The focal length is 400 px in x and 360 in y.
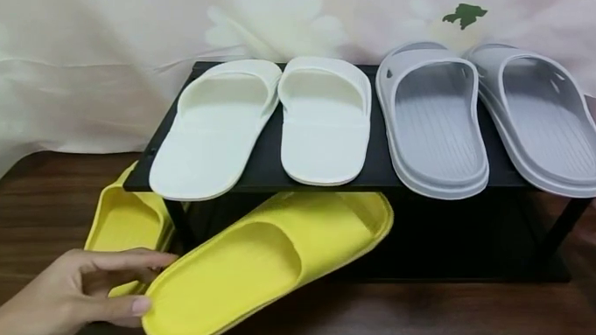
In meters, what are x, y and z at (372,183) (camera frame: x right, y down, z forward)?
(0.066, 0.016, 0.359)

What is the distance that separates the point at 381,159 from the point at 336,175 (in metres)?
0.053

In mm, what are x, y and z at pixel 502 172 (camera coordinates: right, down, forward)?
(194, 7, 366)

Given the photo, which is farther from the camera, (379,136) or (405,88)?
(405,88)

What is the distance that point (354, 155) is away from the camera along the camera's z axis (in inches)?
14.64

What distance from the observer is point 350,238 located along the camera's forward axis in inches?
15.14

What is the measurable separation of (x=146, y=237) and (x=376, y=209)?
31.4 cm

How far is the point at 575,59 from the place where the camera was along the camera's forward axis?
44.8 cm

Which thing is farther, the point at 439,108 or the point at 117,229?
the point at 117,229

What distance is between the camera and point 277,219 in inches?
14.78

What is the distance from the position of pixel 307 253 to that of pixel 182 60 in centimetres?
31.0

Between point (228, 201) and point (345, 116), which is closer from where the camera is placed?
point (345, 116)

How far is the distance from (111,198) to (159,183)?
0.252m

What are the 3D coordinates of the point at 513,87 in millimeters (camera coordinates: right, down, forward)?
(257, -103, 442)

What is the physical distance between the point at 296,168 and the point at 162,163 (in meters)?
0.116

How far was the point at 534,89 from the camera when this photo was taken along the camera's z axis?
17.04 inches

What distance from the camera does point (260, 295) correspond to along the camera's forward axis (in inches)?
15.41

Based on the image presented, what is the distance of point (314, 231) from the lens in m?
0.365

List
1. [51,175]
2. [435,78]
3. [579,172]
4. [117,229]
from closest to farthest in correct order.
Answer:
[579,172]
[435,78]
[117,229]
[51,175]

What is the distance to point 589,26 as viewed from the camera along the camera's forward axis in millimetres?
421

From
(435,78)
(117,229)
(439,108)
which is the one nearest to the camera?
(439,108)

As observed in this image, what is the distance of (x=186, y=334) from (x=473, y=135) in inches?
12.56

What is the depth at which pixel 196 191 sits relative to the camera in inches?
13.72
